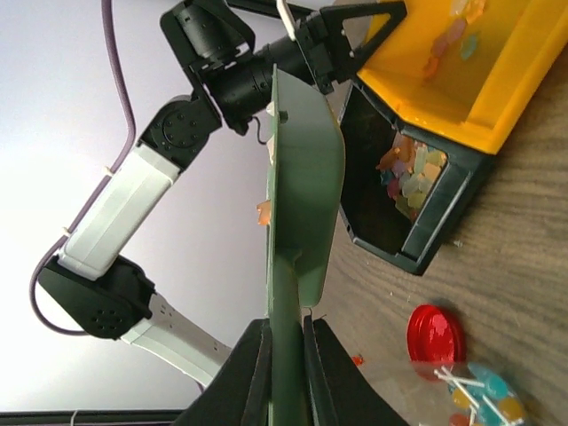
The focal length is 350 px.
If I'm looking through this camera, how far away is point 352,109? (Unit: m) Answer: Depth: 0.387 metres.
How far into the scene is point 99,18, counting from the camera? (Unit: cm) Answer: 74.7 centimetres or so.
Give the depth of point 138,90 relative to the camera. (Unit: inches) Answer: Close to 30.6 inches.
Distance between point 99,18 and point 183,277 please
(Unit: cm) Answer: Somewhere around 60.7 centimetres.
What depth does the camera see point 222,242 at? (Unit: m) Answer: 0.846 metres, roughly.
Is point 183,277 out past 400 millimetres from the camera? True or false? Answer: true
